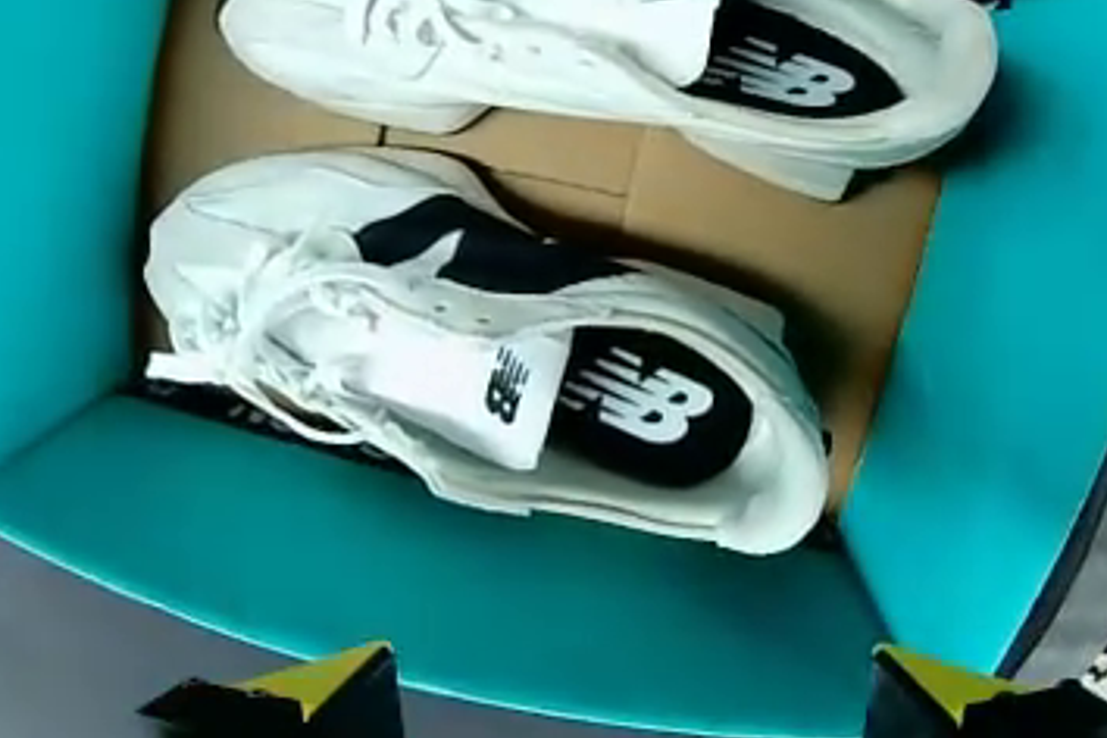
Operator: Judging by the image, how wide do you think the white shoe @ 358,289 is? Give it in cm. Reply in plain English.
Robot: From the image, the width of the white shoe @ 358,289 is estimated at 9.1 cm.
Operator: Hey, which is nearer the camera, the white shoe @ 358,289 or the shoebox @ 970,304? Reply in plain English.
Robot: Between the white shoe @ 358,289 and the shoebox @ 970,304, the lens is nearest to the white shoe.
